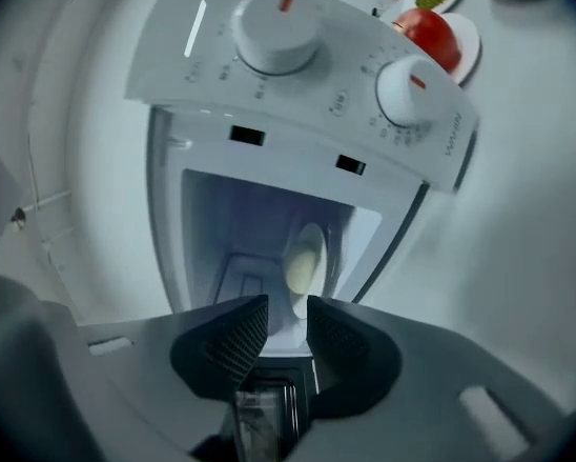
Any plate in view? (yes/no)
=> Yes.
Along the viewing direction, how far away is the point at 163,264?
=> 14.1 cm.
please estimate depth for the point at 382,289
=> 17.6 cm.
